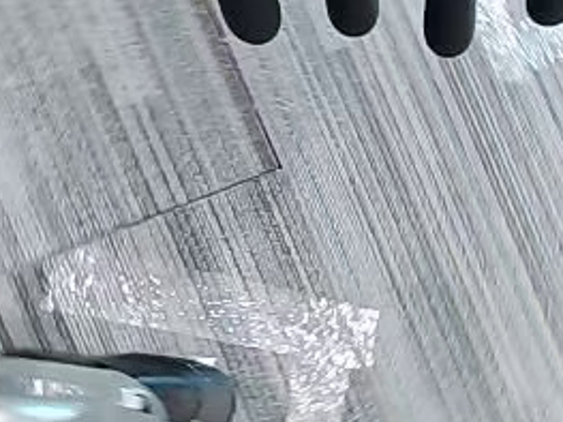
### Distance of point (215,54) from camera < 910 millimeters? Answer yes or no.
Yes

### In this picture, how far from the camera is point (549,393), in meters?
That's 0.62 meters.

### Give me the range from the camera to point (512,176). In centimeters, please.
Its depth is about 62 centimeters.

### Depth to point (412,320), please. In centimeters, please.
Roughly 60 centimeters.

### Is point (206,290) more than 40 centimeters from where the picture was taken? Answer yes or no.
Yes

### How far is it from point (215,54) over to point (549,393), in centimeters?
Roughly 46 centimeters.

